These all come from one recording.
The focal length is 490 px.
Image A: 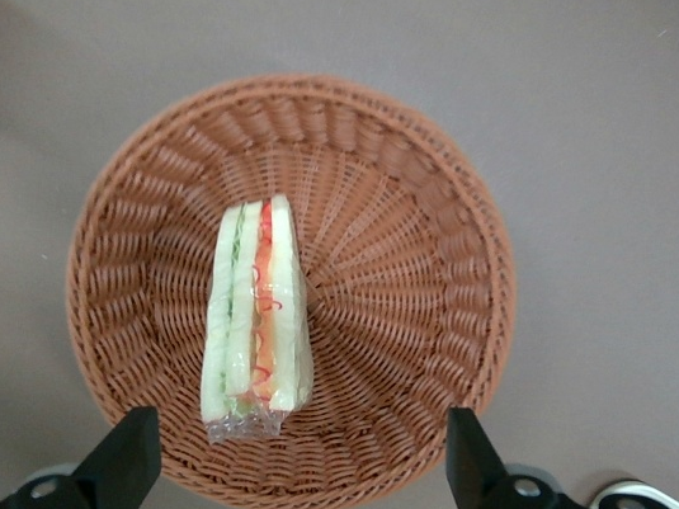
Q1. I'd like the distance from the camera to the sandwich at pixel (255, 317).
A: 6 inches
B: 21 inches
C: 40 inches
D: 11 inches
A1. D

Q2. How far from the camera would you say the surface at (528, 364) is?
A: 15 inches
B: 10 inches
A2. A

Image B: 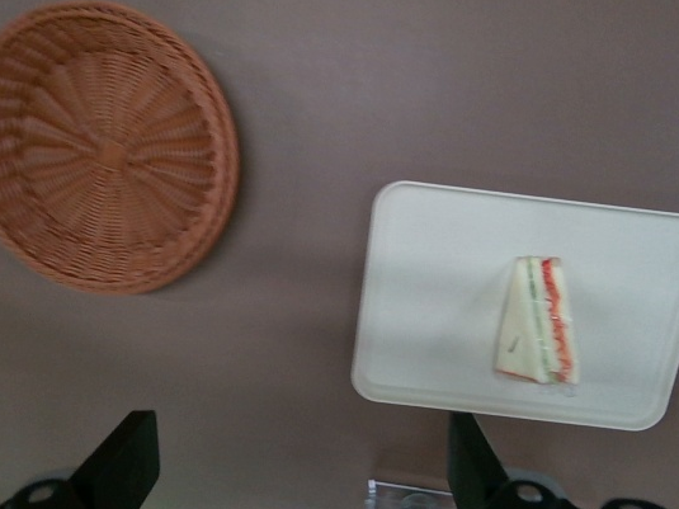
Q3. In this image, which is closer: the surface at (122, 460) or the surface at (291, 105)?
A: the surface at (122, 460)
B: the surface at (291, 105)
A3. A

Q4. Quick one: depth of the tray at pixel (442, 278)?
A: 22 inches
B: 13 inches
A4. A

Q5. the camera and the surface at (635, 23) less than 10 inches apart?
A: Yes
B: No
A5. B

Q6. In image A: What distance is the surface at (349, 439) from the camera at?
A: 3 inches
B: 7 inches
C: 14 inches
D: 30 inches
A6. C

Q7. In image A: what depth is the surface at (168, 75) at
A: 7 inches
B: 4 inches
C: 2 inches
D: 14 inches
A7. D

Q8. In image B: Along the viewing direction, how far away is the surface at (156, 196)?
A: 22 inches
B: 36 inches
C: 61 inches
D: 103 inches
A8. A

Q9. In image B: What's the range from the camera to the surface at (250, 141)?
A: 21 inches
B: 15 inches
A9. A

